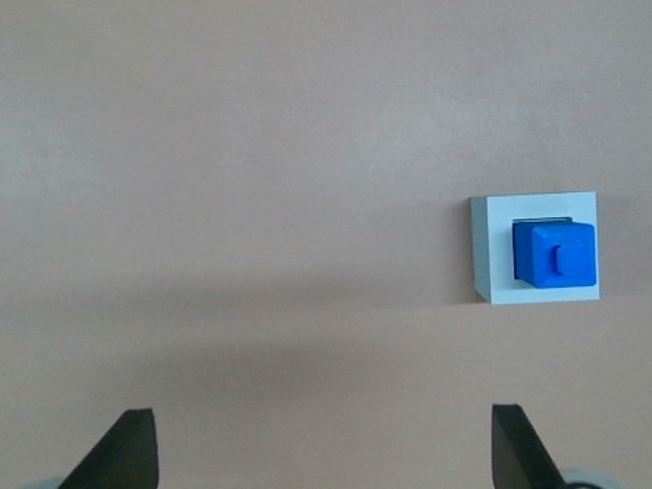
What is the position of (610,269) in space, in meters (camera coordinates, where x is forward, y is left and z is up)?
(0.532, -0.276, -0.025)

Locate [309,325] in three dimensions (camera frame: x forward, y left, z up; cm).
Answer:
(56.1, 1.6, -7.8)

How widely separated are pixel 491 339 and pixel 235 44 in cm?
37.8

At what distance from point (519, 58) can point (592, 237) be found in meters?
0.206

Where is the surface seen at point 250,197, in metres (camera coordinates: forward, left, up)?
(0.554, 0.073, 0.046)

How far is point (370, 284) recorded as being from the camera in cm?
55.2

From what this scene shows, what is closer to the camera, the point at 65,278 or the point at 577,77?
the point at 577,77

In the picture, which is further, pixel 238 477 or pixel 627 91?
pixel 238 477

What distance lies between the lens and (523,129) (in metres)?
0.527

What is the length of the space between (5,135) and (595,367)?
2.036 ft

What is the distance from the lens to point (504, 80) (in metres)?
0.524

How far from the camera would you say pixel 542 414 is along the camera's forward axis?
1.804 feet

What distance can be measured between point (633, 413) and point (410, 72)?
398 millimetres

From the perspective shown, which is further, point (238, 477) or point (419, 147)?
point (238, 477)

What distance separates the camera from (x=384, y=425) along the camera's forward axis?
0.563 meters

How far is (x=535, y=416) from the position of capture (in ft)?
1.807

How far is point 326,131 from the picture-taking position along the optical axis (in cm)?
54.3

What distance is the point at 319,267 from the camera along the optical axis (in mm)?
555

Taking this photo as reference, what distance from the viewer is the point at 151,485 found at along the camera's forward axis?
144mm

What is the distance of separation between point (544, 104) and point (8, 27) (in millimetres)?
526

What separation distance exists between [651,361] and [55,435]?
59.2cm
